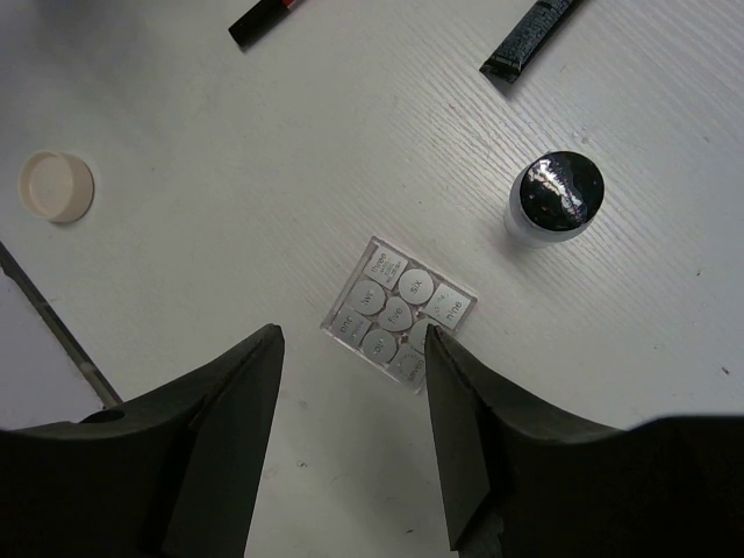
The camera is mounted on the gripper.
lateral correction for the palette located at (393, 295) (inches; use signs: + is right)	+0.7
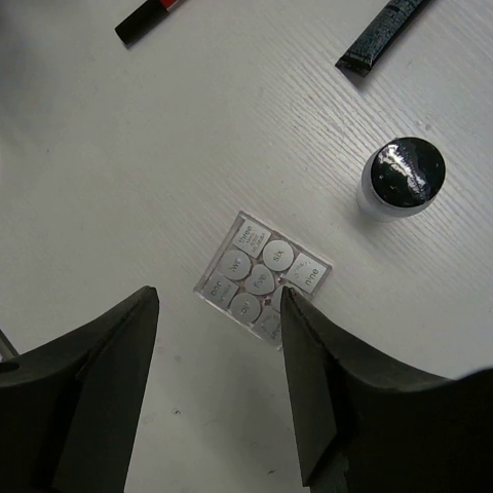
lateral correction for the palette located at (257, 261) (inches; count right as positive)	+0.8
